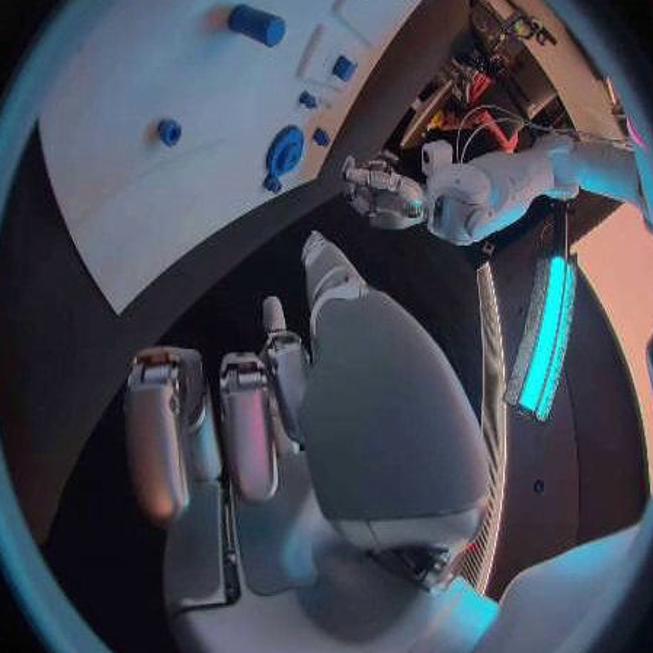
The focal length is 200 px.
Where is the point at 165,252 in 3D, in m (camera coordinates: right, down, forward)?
(-0.172, -0.065, 0.162)

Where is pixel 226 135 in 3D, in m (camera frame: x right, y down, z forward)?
(-0.092, -0.140, 0.133)

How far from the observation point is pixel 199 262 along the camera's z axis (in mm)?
245

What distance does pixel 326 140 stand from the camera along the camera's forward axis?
253 mm

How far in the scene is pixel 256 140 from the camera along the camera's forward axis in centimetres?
17.1

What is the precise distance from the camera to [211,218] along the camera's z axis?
0.665ft

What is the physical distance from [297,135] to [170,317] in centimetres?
28.2

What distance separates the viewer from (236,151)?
0.524ft

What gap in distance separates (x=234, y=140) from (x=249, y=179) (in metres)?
0.068

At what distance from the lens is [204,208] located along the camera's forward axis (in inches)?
7.05

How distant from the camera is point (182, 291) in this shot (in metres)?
0.246

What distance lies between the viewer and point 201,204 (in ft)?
0.558

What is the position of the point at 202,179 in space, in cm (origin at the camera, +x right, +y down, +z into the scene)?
(-12.0, -11.5, 14.8)

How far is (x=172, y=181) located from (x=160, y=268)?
90 mm

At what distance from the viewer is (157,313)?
213 mm
